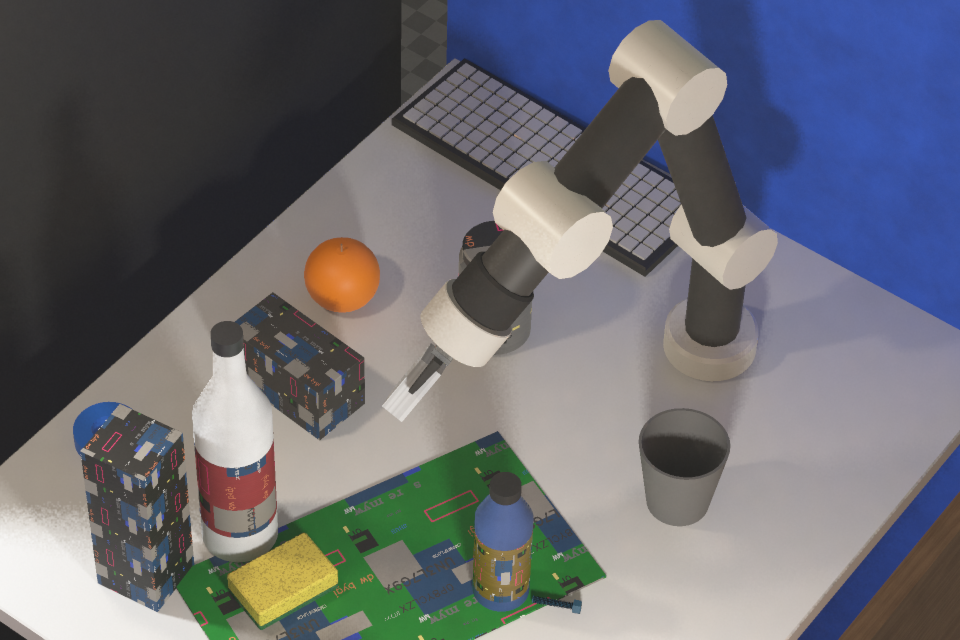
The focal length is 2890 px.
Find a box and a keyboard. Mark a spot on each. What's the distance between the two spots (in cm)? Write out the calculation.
Box: pixel (301, 366), depth ≈ 292.9 cm
Keyboard: pixel (524, 134), depth ≈ 323.7 cm
Difference across the image ≈ 34.4 cm
Depth difference = 323.7 - 292.9 = 30.8 cm
Total distance = sqrt(difference across the image^2 + depth difference^2) = sqrt(34.4^2 + 30.8^2) = 46.2 cm
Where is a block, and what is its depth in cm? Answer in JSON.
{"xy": [401, 393], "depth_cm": 269.6}
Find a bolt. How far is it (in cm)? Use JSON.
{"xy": [559, 603], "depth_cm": 282.0}
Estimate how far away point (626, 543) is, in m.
2.88
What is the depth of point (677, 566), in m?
2.87
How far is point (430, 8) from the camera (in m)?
4.70
